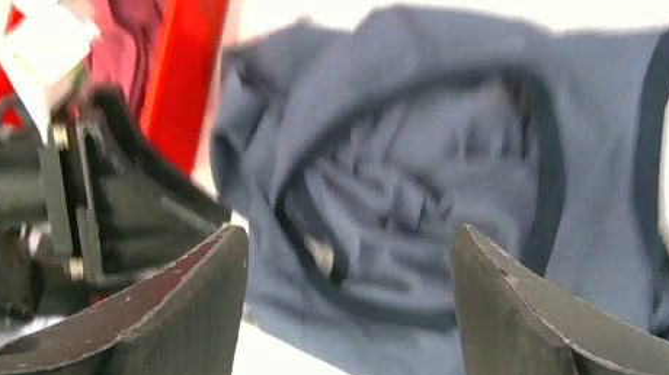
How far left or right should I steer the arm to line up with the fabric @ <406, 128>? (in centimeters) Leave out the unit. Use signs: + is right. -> 3.5
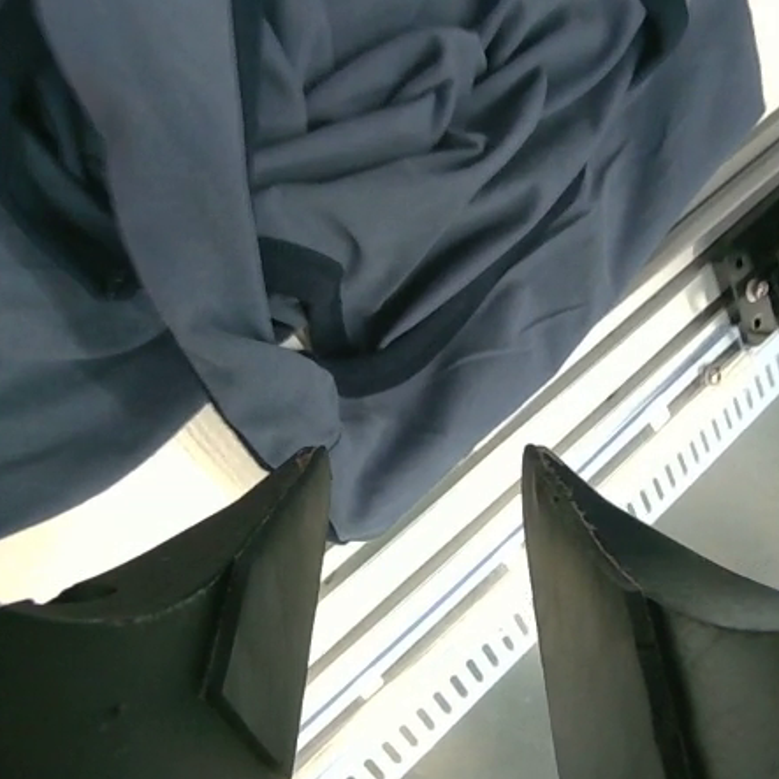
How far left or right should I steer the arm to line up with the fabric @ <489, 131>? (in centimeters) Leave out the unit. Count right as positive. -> 2.2
